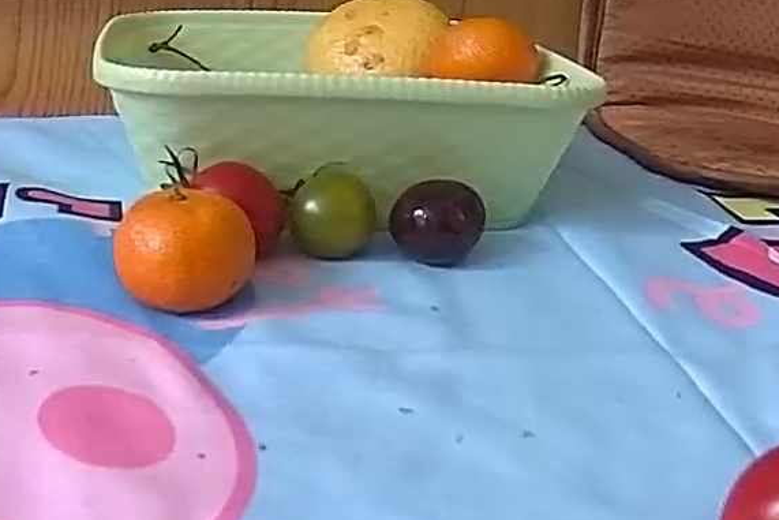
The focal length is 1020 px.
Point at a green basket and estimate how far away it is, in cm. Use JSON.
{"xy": [251, 101], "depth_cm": 29.4}
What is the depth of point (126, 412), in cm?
22.8
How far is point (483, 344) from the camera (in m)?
0.268
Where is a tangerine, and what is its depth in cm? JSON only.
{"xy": [183, 250], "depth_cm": 26.0}
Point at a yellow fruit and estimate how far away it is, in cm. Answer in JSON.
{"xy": [381, 34], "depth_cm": 39.7}
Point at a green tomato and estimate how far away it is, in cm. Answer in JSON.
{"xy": [334, 212], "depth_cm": 30.3}
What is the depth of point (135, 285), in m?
0.264
